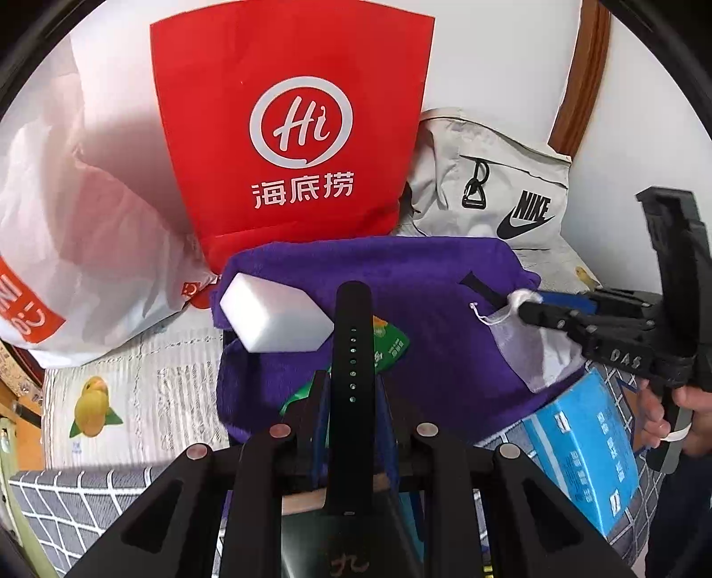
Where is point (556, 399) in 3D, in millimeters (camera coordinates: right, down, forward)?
(170, 75, 171)

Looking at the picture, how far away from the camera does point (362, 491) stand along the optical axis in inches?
3.62

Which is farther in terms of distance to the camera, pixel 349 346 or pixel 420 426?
pixel 349 346

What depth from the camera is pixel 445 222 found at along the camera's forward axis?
318 mm

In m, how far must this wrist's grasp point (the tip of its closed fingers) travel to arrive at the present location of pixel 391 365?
0.109

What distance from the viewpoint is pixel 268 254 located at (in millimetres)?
258

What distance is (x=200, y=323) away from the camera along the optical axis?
243mm

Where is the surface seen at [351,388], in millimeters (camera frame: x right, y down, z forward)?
(0, 35, 118)

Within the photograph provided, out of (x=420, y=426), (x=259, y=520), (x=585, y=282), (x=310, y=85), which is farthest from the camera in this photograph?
(x=585, y=282)

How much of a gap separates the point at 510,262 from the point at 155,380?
0.415m

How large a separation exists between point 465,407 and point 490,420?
0.027 m

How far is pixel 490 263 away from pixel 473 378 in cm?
16.1

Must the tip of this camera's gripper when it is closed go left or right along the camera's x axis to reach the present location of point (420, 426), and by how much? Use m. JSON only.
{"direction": "right", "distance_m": 0.022}

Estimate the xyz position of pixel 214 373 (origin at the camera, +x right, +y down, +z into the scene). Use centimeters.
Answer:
(-12.1, 5.7, 21.6)

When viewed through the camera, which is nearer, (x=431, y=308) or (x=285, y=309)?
(x=285, y=309)

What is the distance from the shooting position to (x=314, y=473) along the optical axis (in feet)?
0.225

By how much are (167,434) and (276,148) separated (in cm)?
25.8

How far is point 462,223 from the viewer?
1.014 feet

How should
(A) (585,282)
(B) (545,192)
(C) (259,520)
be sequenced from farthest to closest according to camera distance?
(A) (585,282), (B) (545,192), (C) (259,520)

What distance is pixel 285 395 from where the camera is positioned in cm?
20.6

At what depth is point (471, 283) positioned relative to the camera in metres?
0.306

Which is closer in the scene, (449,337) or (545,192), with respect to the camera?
(449,337)

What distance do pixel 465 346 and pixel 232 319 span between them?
0.211 m

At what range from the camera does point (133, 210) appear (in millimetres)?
168

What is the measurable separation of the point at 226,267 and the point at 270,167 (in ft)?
0.338

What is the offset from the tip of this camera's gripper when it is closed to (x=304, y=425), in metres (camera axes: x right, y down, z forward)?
(-0.015, 0.004, -0.046)

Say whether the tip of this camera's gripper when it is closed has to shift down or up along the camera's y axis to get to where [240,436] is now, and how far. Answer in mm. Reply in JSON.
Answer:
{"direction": "down", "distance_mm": 45}
